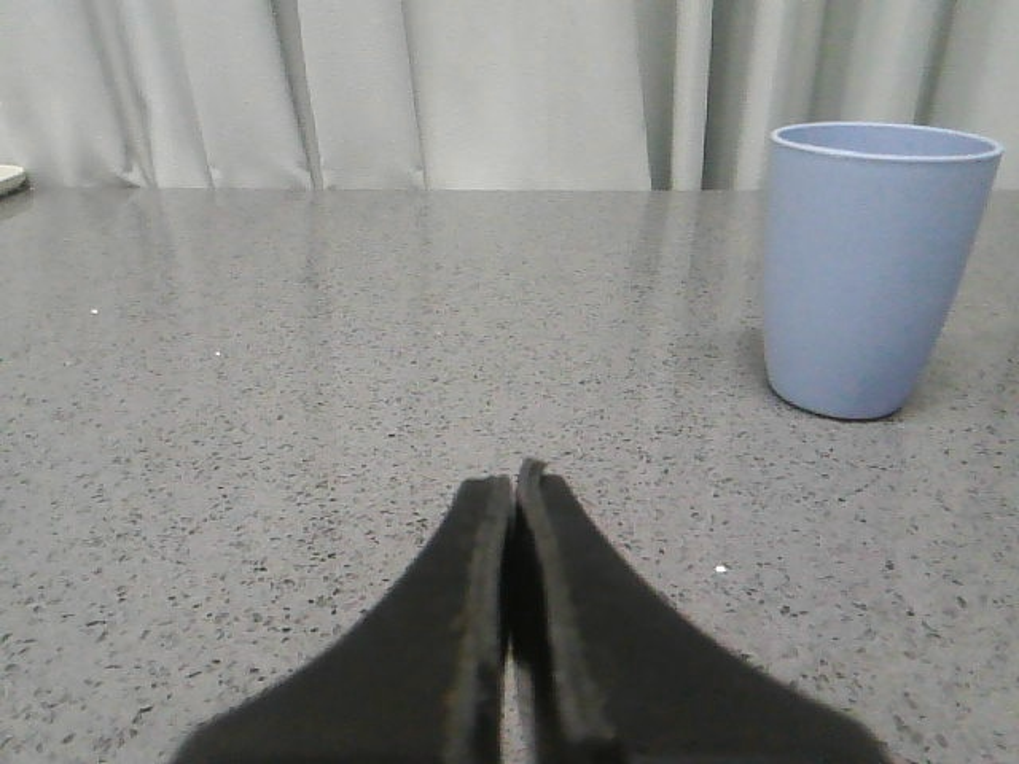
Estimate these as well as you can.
The blue cup: how long? Report lengths in cm. Round it. Number only.
Answer: 12
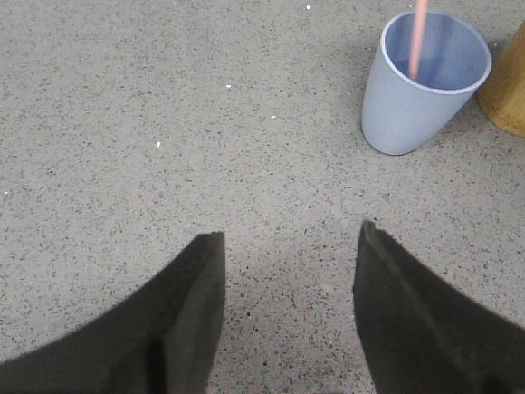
The cup: how long? Report lengths in cm. Round it. Number only.
Answer: 12
